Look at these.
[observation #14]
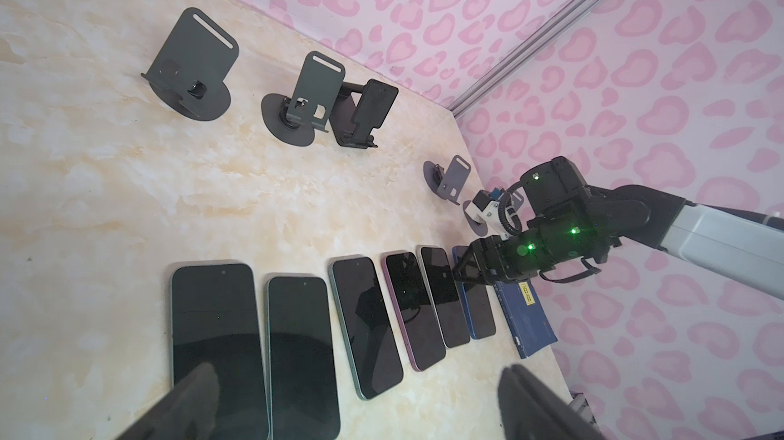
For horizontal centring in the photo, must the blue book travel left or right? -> left
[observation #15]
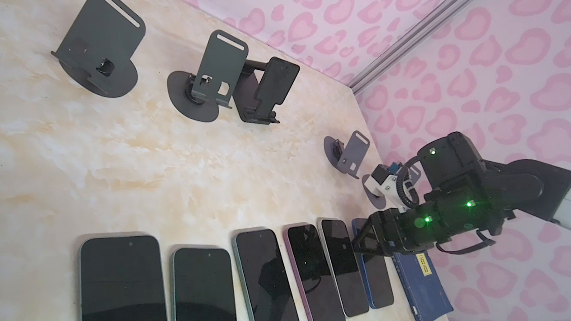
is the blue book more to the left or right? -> right
